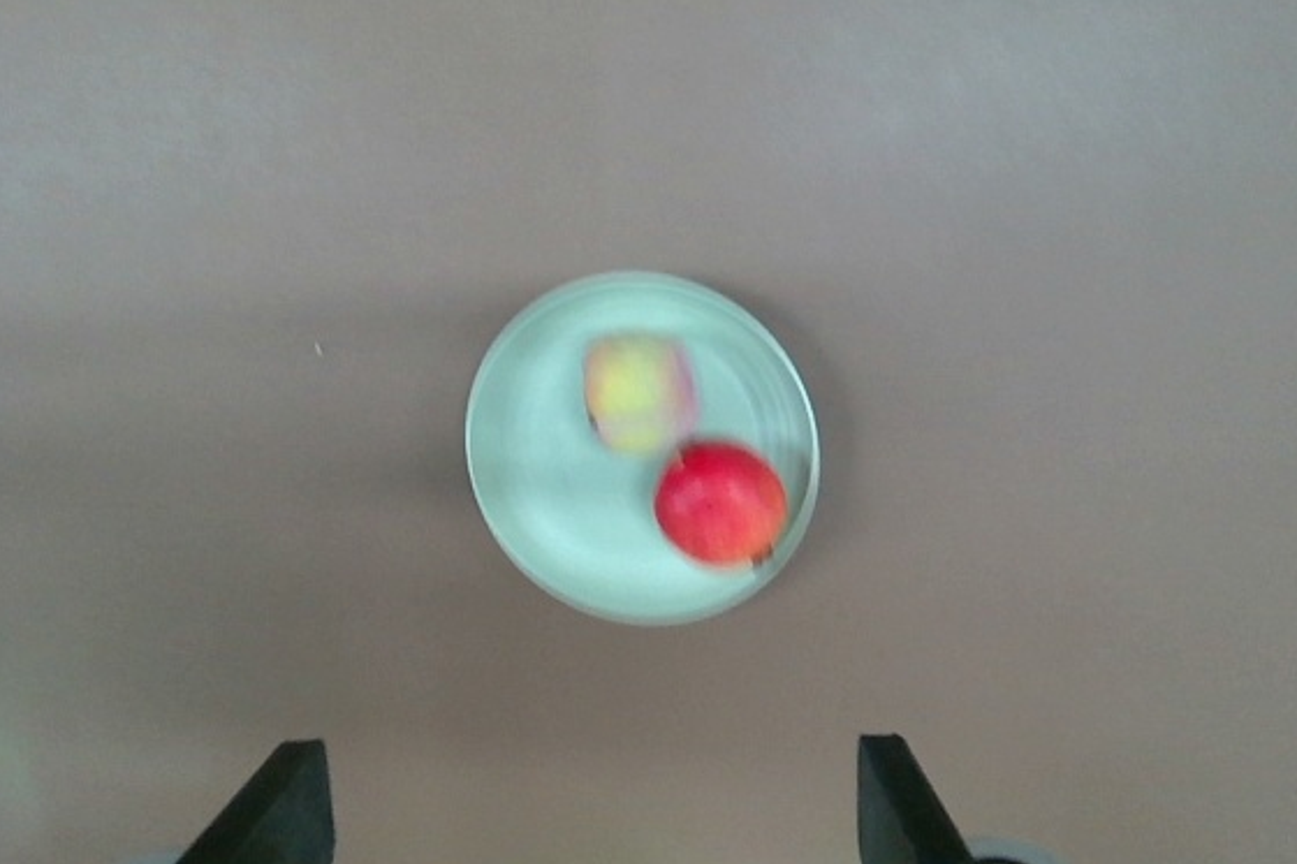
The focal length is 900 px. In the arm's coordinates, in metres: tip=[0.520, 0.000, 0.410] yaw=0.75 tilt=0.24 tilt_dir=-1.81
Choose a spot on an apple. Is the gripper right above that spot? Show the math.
Apple: at (721, 503)
Spot straight below the gripper: (763, 363)
Error right in the image ~ -0.017 m
Error up in the image ~ -0.071 m
Image right, in the arm's axes = (cos(yaw), sin(yaw)) = (cos(0.75), sin(0.75)) = (0.732, 0.682)
Image up, in the arm's axes = (-sin(yaw), cos(yaw)) = (-0.682, 0.732)
Move = error right * image right + error up * image up = -0.017 * (0.732, 0.682) + (-0.071) * (-0.682, 0.732) = (0.036, -0.064) m
Goal = tip + move = (0.520, 0.000) + (0.036, -0.064) = (0.556, -0.064) m
Length of the move = sqrt(0.036**2 + (-0.064)**2) = 0.073 m
Lined up (within 0.02 m)? 0.073 >= 0.02, so no
